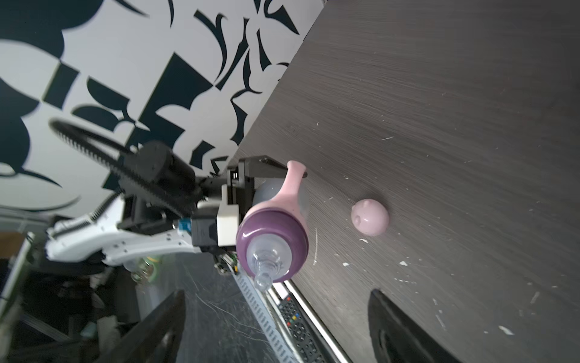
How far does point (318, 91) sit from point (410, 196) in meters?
0.373

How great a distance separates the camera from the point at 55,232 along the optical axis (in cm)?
35.8

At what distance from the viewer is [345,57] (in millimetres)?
575

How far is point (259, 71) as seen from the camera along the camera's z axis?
0.722m

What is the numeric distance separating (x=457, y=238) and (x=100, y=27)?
2.667 ft

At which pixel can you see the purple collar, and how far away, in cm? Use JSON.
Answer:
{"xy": [272, 229], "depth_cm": 16.6}

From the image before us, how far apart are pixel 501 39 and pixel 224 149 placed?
75.7 centimetres

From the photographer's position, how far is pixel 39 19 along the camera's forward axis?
1.304 ft

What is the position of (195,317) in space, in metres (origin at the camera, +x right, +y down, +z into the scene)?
(-0.269, 0.402, 0.653)

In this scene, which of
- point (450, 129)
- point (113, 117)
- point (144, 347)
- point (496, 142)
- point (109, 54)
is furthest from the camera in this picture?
point (113, 117)

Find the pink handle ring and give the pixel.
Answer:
(290, 188)

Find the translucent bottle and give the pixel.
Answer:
[263,192]

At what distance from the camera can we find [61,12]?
0.409 metres

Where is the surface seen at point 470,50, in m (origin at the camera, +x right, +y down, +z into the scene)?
(0.375, -0.242, 0.396)

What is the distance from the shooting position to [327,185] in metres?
0.504

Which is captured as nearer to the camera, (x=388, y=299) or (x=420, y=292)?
(x=388, y=299)

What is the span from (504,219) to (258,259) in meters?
0.390

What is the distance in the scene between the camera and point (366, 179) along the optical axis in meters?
0.450

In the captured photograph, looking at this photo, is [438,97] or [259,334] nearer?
[438,97]

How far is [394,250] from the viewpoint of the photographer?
38.5 centimetres

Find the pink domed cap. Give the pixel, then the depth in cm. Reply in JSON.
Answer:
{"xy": [369, 221], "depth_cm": 37.9}
